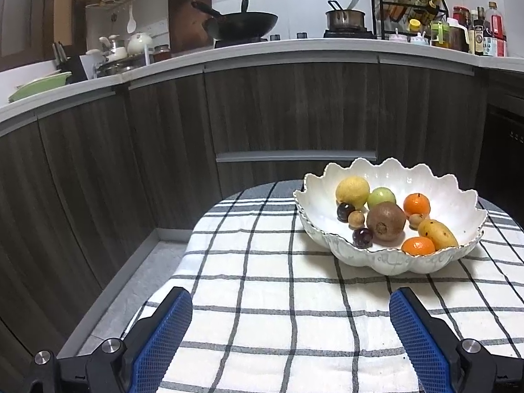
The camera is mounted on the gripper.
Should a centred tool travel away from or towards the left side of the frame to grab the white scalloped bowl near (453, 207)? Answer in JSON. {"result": "away from"}
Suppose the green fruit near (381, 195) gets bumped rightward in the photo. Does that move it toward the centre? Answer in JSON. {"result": "no"}
